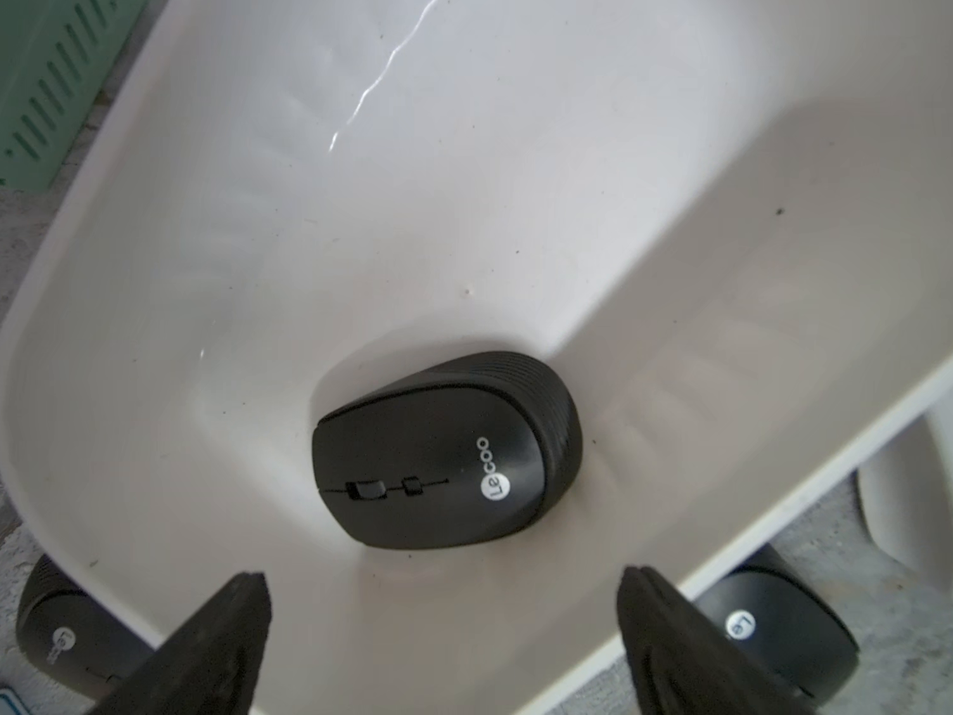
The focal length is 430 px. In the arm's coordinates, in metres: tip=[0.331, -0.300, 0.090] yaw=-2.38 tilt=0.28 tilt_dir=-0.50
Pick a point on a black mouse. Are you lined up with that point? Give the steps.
Black mouse: pixel (448, 457)
Where the gripper would land: (455, 484)
Offset right in the image ≈ -0.002 m
Offset up in the image ≈ 0.008 m
Image right, in the arm's axes = (cos(yaw), sin(yaw)) = (cos(-2.38), sin(-2.38)) = (-0.724, -0.690)
Image up, in the arm's axes = (-sin(yaw), cos(yaw)) = (0.690, -0.724)
Move = offset right × image right + offset up × image up = -0.002 × (-0.724, -0.690) + 0.008 × (0.690, -0.724) = (0.007, -0.004) m
New position = tip + move = (0.331, -0.300) + (0.007, -0.004) = (0.338, -0.304) m
Distance to move = √(0.007² + (-0.004)²) = 0.008 m
Lined up (within 0.02 m)? 0.008 < 0.02, so yes
